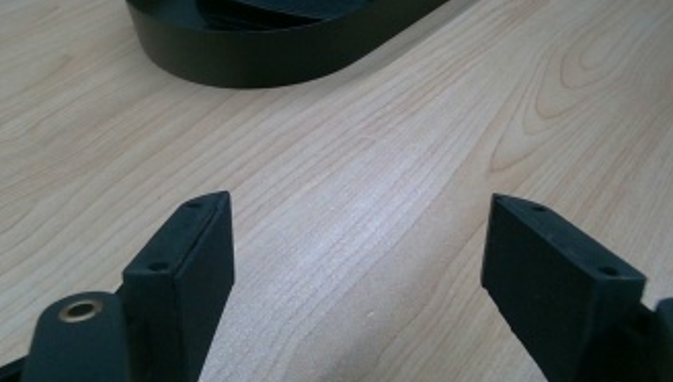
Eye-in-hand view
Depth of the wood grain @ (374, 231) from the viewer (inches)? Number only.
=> 6.7
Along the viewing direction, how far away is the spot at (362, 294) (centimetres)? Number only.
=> 15.2
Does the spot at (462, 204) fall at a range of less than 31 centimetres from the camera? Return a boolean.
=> true
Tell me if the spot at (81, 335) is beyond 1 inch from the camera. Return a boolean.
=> true
